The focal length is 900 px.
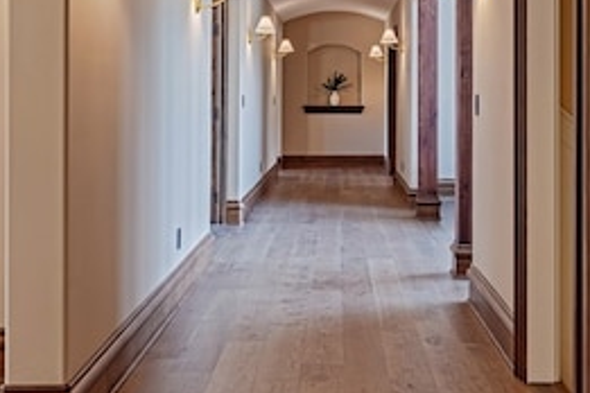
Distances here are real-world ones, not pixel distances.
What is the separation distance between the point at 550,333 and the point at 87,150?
197 centimetres

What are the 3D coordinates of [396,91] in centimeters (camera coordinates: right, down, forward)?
(148, -154, 1298)

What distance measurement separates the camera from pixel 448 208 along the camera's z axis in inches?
387

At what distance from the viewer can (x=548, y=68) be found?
3637 mm

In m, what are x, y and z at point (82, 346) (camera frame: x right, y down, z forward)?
(-0.75, 0.53, 3.28)

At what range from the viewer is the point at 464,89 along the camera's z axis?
6250 millimetres

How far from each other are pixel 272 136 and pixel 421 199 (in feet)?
15.4

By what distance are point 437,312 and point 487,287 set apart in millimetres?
449

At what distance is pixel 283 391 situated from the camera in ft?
11.9

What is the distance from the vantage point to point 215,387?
371 centimetres

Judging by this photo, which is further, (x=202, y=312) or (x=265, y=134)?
(x=265, y=134)

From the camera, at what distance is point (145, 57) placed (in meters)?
4.33

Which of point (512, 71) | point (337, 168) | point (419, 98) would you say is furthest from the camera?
point (337, 168)

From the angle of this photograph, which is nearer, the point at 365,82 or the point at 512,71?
the point at 512,71

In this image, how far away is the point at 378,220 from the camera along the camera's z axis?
8890 millimetres

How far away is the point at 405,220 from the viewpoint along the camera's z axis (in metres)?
8.90

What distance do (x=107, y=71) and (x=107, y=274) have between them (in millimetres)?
805

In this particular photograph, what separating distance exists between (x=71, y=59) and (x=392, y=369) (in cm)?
191

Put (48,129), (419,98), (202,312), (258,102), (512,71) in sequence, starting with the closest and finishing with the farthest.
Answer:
(48,129)
(512,71)
(202,312)
(419,98)
(258,102)

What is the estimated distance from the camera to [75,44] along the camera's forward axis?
3.10m

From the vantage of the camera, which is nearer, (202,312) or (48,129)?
(48,129)

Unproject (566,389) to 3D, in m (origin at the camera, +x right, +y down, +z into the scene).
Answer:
(1.09, 0.77, 3.66)

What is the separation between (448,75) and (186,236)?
17.0ft
